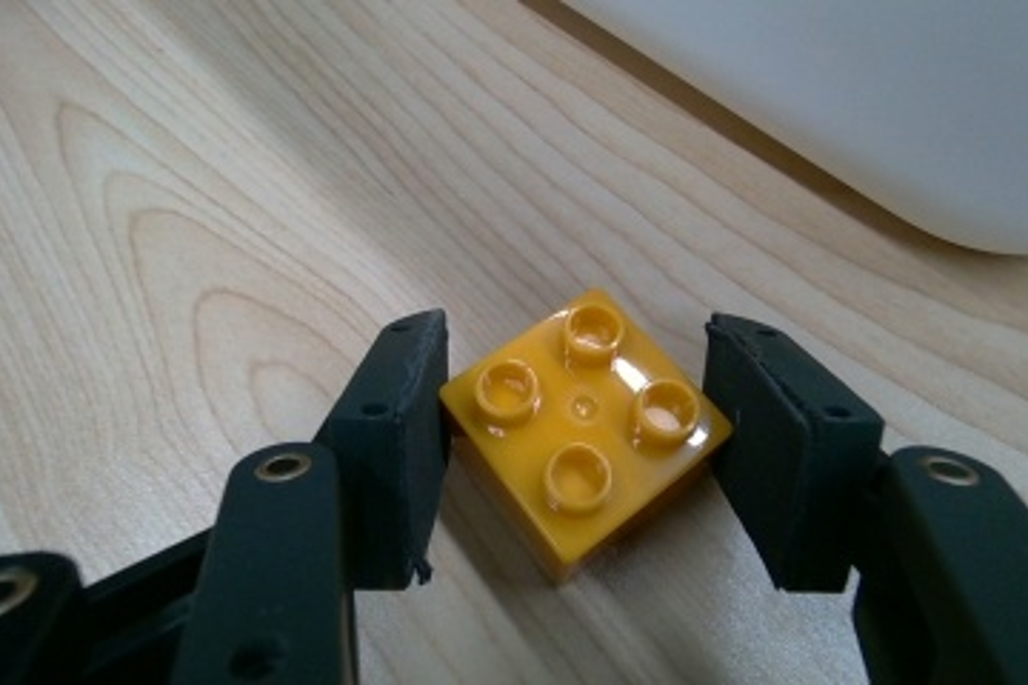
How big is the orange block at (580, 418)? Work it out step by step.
Physical size ~ 2.9 cm
Endpoints: (496, 489), (661, 352)
Apparent size = sqrt((661 - 496)**2 + (489 - 352)**2) = 214 px
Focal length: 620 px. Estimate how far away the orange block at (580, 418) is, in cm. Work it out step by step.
Distance from the camera = focal length * physical size / apparent size = 620 * 2.9 / 214 = 8.4 cm
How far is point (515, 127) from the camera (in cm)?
15.0
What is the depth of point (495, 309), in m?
0.12
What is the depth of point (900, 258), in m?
0.13
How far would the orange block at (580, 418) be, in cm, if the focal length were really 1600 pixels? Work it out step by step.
Distance from the camera = focal length * physical size / apparent size = 1600 * 2.9 / 214 = 21.7 cm
